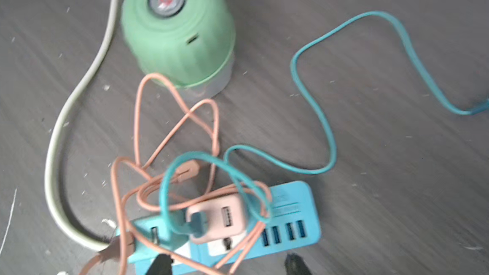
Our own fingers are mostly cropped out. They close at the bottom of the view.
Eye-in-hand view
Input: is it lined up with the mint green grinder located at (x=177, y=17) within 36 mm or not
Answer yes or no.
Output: No
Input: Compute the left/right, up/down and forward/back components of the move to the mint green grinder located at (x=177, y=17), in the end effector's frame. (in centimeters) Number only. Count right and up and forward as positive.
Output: -4.9, 5.0, 14.6
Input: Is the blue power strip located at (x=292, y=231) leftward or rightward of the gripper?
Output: right
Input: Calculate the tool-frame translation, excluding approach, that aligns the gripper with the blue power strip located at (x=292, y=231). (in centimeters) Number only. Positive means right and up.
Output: 4.0, -10.6
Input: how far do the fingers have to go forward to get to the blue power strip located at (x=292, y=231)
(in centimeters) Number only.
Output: 10.7
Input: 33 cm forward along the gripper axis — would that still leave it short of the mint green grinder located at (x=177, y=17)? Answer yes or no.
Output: No
